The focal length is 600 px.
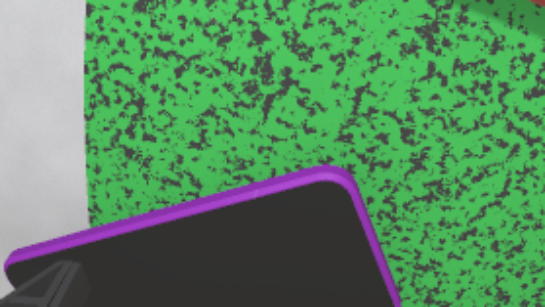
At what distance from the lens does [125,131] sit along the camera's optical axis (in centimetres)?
19.5

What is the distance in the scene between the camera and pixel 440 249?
0.665ft

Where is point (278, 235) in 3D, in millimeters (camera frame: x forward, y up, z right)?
(198, -27, 2)

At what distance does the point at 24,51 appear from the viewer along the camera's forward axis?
0.185m

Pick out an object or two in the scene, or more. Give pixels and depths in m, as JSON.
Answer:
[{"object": "phone", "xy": [225, 274], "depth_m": 0.210}]

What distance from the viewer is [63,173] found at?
20.8 cm

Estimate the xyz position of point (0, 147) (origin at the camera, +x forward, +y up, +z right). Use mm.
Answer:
(206, 3, -101)

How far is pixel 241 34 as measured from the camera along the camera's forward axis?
17.3cm

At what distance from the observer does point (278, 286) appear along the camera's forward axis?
21.0 cm

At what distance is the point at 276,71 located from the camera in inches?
6.98

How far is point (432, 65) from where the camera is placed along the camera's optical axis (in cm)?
16.9
